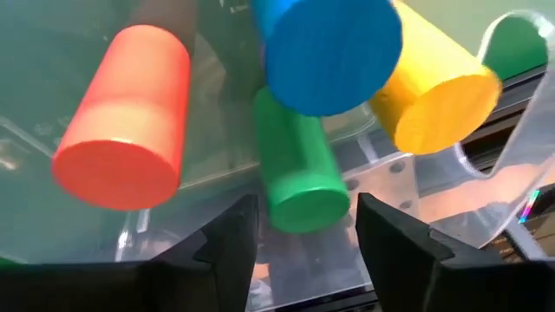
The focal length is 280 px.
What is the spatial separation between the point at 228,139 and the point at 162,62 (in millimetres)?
68

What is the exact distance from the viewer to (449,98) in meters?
0.07

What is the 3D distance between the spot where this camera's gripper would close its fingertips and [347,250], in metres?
0.06

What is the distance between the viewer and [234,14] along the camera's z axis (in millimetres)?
109

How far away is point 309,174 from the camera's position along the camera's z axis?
103mm

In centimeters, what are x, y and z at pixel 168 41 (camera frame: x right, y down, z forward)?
(-4.2, -4.3, 10.3)

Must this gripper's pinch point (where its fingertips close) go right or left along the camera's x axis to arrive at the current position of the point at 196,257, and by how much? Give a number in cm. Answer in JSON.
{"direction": "left", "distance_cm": 2.9}

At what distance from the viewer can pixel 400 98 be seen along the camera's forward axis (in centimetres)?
7.5

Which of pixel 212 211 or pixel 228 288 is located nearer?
pixel 228 288

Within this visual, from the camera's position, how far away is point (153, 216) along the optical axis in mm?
202

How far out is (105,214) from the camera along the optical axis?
19.4 centimetres

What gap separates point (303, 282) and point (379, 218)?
0.259 feet

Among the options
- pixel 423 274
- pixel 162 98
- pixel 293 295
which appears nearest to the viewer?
pixel 423 274

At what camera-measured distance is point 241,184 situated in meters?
0.19

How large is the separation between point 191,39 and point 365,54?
0.08 metres

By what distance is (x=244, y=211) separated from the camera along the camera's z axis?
88 mm

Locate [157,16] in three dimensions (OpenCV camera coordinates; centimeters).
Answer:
(-4.7, -5.3, 10.5)

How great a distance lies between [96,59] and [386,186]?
0.562 feet

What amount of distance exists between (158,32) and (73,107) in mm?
59

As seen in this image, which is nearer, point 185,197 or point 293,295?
point 293,295

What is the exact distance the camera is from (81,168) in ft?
0.23

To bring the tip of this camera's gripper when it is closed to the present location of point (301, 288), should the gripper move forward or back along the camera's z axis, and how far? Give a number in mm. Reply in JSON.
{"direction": "forward", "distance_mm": 35}

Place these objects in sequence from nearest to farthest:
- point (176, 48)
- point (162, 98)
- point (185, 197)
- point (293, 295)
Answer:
point (162, 98) → point (176, 48) → point (293, 295) → point (185, 197)

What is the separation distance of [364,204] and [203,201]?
132 millimetres

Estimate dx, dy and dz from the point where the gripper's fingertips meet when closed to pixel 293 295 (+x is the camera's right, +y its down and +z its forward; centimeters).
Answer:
(-0.5, 5.1, 3.5)

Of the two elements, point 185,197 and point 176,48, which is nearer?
point 176,48

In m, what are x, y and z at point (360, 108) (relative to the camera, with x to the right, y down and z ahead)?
(0.042, -0.027, 0.156)
